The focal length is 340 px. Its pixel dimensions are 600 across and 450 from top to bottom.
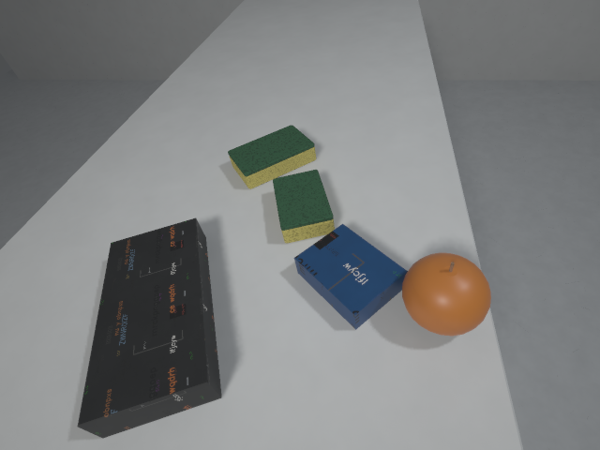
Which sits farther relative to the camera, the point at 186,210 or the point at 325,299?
the point at 186,210

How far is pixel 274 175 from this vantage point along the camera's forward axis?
19.86 inches

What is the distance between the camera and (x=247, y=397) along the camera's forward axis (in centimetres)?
29.8

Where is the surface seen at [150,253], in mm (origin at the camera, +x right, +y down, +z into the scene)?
(-169, 32, 386)

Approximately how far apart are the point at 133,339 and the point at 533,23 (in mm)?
2688

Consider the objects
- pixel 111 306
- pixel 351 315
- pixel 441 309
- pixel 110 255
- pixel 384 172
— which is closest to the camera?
pixel 441 309

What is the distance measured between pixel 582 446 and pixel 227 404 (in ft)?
3.673

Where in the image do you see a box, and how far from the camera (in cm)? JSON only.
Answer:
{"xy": [351, 274], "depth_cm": 33.7}

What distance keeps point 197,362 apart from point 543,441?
3.624 feet

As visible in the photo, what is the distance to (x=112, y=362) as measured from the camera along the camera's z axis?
29.9cm

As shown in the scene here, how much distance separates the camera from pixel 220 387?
1.004ft

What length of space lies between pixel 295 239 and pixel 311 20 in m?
0.887

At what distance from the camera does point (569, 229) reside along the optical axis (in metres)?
1.409

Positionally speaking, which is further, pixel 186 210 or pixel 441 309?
pixel 186 210

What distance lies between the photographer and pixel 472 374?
0.284m

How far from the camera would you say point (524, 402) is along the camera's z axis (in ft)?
3.308

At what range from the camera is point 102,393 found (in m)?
0.281

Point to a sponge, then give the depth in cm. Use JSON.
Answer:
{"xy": [303, 206], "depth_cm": 41.4}

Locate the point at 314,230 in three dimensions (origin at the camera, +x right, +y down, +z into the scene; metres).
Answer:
(0.017, 0.006, 0.405)
